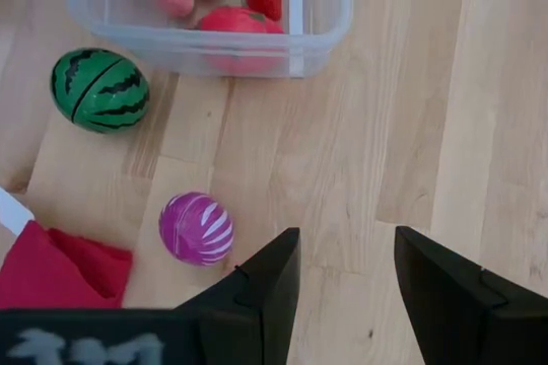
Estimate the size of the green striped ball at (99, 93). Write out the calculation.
Physical size ≈ 5.7 cm
Opposite edges: (99, 49), (99, 132)
Apparent size = 132 - 49 = 83 px
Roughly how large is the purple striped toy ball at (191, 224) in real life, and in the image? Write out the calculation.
Physical size ≈ 5.3 cm
Opposite edges: (169, 202), (223, 256)
Apparent size = sqrt((223 - 169)^2 + (256 - 202)^2) = 76 px
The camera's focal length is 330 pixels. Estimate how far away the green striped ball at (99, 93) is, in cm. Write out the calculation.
Distance from the camera = focal length * physical size / apparent size = 330 * 5.7 / 83 = 22.7 cm
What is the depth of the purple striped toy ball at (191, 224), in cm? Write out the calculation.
Distance from the camera = focal length * physical size / apparent size = 330 * 5.3 / 76 = 23.0 cm
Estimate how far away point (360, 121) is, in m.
0.287
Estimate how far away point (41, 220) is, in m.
0.257
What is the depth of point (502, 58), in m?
0.304
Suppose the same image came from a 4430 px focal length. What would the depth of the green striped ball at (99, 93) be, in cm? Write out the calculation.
Distance from the camera = focal length * physical size / apparent size = 4430 * 5.7 / 83 = 304.2 cm
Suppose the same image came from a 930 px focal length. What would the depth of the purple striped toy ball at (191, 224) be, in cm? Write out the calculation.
Distance from the camera = focal length * physical size / apparent size = 930 * 5.3 / 76 = 64.9 cm
